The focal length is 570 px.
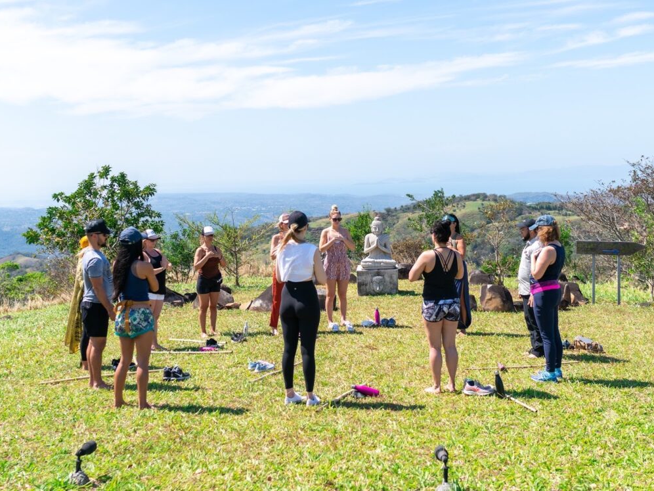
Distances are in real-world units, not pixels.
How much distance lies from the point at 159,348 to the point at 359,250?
50.3 ft

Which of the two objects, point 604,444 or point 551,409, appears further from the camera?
point 551,409

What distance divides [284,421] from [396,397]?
1506 millimetres

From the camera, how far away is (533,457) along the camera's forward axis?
4.89m

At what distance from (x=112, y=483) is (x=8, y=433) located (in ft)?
6.09

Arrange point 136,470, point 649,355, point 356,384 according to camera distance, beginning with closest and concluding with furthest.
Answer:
point 136,470 < point 356,384 < point 649,355

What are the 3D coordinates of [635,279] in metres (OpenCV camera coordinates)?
(10.38, 1.13, 19.20)

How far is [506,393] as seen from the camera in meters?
6.64

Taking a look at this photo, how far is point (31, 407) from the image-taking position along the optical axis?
21.0ft

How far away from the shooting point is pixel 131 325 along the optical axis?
5.77m

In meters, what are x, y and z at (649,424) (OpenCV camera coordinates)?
(3.15, 1.75, 5.58)

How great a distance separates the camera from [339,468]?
4738 millimetres

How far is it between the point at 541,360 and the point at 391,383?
252cm

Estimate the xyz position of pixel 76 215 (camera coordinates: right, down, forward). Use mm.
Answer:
(-7291, -879, 16706)

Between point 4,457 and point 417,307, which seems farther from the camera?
point 417,307

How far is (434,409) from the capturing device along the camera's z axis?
20.1 ft

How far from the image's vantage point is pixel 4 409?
6.34 m

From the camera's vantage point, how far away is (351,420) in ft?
19.1

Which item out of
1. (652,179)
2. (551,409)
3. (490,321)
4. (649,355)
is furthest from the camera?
(652,179)

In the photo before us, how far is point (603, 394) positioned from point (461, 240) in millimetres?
3464

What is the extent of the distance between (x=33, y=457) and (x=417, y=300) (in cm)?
1072

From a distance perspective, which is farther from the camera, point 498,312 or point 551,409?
point 498,312

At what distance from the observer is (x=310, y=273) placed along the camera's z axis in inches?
234
